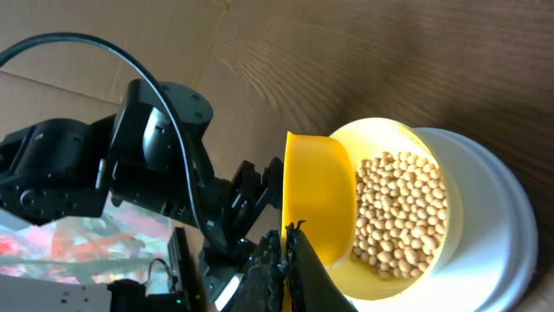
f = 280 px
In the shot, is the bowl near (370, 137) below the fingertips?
No.
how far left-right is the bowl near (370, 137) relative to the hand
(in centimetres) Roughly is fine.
Seen from the wrist camera, the bowl near (370, 137) is offset from the fingertips by 7 centimetres to the right.
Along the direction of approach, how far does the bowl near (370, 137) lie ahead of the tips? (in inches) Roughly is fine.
Measured along the approach axis, the fingertips are short of the bowl near (370, 137) by 5 inches.
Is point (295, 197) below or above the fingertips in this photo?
In the photo, point (295, 197) is above the fingertips.
